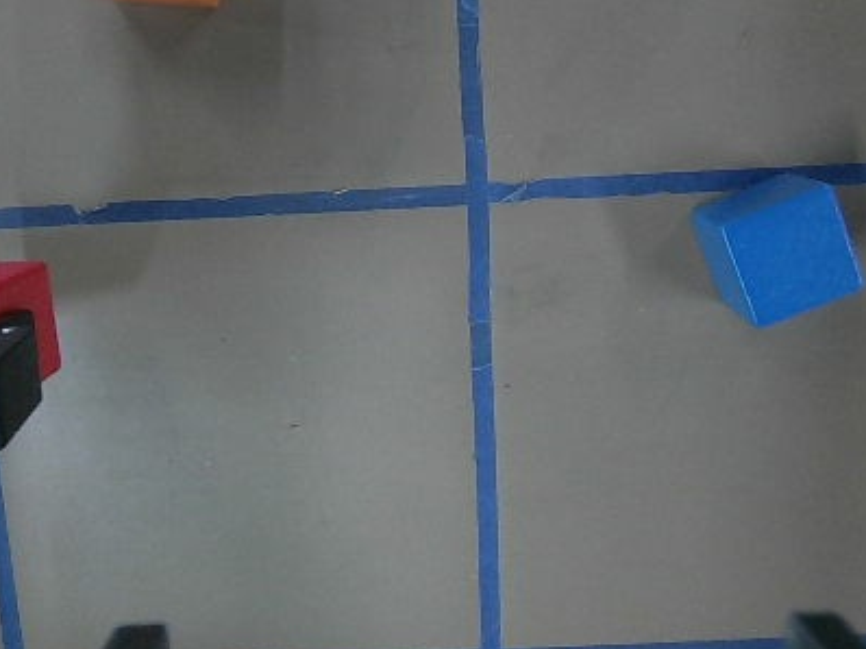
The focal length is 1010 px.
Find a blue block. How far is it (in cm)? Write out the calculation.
Position in the image: (775, 242)
Opposite edges: (713, 273), (843, 224)
Apparent size = sqrt((843 - 713)^2 + (273 - 224)^2) = 139 px
Physical size: about 5.8 cm
Depth = focal length * physical size / apparent size = 1010 * 5.8 / 139 = 42.1 cm
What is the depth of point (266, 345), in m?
0.49
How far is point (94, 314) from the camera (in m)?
0.48
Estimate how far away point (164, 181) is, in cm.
47.2
